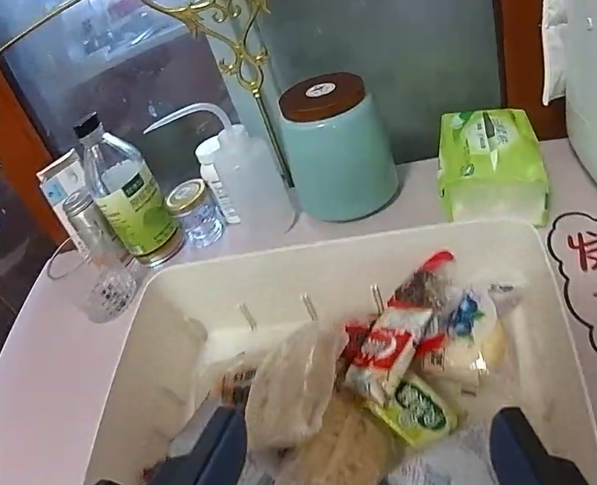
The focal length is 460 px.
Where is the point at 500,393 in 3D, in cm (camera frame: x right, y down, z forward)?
(14.4, 10.8, 29.1)

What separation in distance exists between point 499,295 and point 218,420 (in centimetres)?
26.2

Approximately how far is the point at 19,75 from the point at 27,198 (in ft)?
0.608

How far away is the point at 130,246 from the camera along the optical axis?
1.730 ft

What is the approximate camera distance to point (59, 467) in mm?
375

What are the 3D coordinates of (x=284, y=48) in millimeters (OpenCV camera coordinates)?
(-22, -225, 493)

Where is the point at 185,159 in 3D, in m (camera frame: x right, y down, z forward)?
(-0.148, -0.109, 0.576)

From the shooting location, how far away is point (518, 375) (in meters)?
0.299

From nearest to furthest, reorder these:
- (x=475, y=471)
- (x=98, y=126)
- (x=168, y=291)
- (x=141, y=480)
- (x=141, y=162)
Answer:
(x=475, y=471) → (x=141, y=480) → (x=168, y=291) → (x=98, y=126) → (x=141, y=162)

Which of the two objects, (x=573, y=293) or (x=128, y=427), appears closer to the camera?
(x=128, y=427)

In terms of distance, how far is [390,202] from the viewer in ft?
1.628

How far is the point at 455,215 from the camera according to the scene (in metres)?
0.420

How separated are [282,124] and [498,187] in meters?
0.216

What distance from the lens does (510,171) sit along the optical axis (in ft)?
1.234

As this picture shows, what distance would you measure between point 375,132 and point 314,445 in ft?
1.007

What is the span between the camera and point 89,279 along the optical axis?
53.0 centimetres

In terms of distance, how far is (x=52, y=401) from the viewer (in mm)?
445

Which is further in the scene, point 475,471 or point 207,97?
point 207,97

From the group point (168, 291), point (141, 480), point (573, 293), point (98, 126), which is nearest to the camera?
point (141, 480)

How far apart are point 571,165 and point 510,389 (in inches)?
11.89

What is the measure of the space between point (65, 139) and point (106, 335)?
0.909ft

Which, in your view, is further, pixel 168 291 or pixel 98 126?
pixel 98 126

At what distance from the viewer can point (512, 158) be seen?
381 mm
